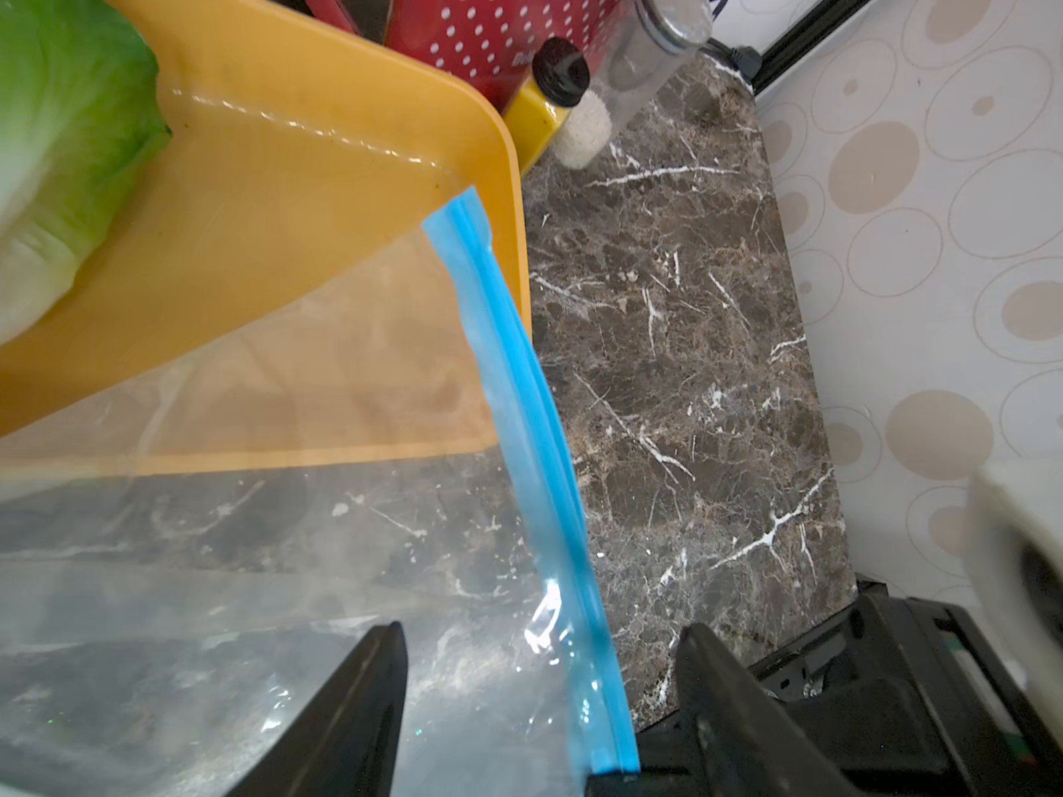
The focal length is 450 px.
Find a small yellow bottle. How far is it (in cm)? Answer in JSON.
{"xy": [553, 89], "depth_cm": 32.4}
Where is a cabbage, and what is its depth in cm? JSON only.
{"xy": [34, 125], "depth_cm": 19.1}
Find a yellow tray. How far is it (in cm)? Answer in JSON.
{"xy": [331, 139], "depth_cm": 33.1}
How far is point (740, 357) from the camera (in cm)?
53.7
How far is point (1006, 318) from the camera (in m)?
0.499
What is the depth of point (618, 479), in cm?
41.7
